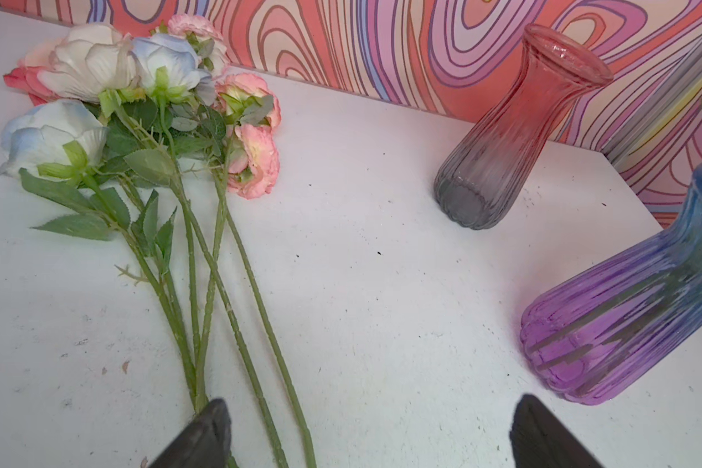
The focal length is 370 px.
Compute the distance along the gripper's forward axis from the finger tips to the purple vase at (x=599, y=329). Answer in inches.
7.3 inches

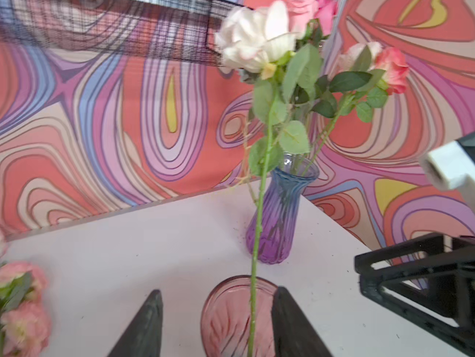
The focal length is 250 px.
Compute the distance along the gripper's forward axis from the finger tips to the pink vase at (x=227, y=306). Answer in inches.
3.8 inches

